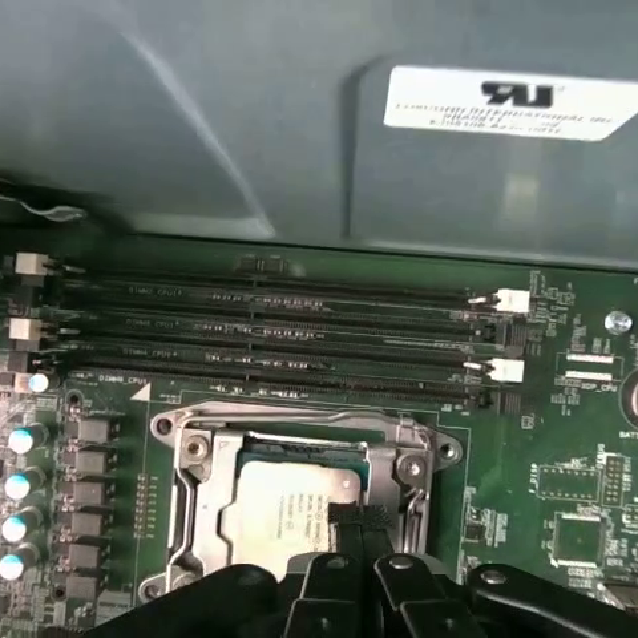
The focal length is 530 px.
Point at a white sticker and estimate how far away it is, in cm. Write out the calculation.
Location: (524, 105)
Edges: (388, 95), (635, 113)
Apparent size = √((635 − 388)² + (113 − 95)²) = 248 px
Real size ≈ 3.0 cm
Depth = focal length × real size / apparent size = 530 × 3.0 / 248 = 6.4 cm
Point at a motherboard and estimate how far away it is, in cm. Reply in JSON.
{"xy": [144, 415], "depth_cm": 17.8}
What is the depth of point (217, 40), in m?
0.056
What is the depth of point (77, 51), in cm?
6.4
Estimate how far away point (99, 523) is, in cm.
17.2
